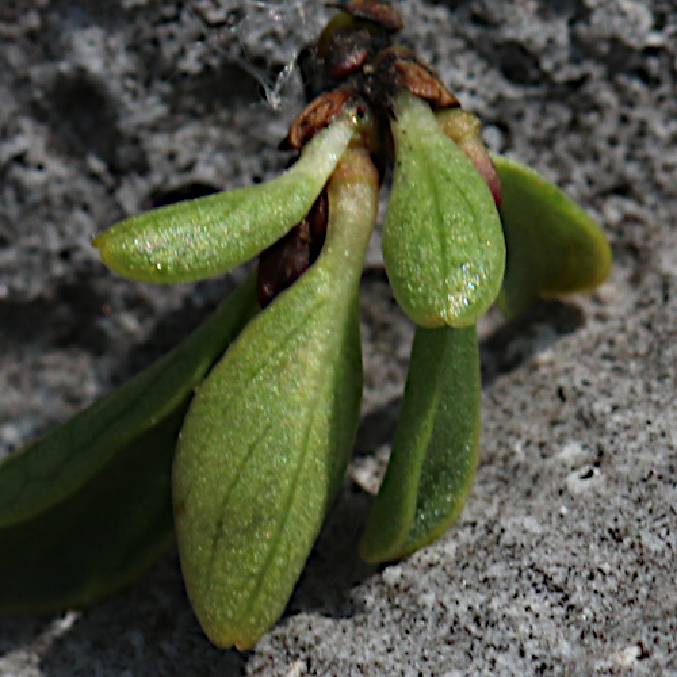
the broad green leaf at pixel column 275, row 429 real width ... 0.5 cm
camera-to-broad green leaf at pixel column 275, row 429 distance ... 4.4 cm
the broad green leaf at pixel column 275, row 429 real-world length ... 1.7 cm
